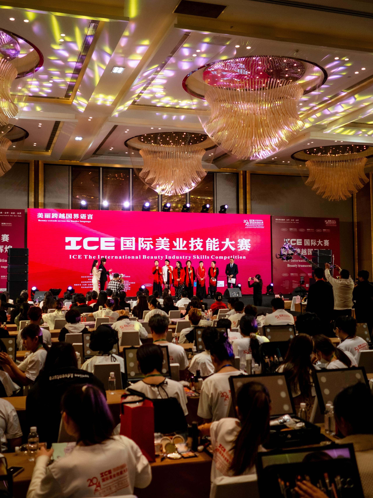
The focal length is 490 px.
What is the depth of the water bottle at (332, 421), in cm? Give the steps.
Edge pixels: (331, 405), (332, 433)
Real span: about 17.5 cm
Span in pixels = sqrt((332 - 331)^2 + (433 - 405)^2) = 28 px
Depth = focal length * real span / span in pixels = 490 * 17.5 / 28 = 306.2 cm
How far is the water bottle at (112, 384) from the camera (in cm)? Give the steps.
Edge pixels: (112, 371), (111, 394)
Real span: about 18.6 cm
Span in pixels = sqrt((112 - 111)^2 + (394 - 371)^2) = 23 px
Depth = focal length * real span / span in pixels = 490 * 18.6 / 23 = 396.3 cm
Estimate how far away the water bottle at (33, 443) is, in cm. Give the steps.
Edge pixels: (34, 426), (31, 461)
Real span: about 18.8 cm
Span in pixels = sqrt((34 - 31)^2 + (461 - 426)^2) = 35 px
Depth = focal length * real span / span in pixels = 490 * 18.8 / 35 = 263.2 cm
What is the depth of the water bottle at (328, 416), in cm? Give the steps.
Edge pixels: (328, 401), (330, 432)
Real span: about 19.7 cm
Span in pixels = sqrt((330 - 328)^2 + (432 - 401)^2) = 31 px
Depth = focal length * real span / span in pixels = 490 * 19.7 / 31 = 311.4 cm
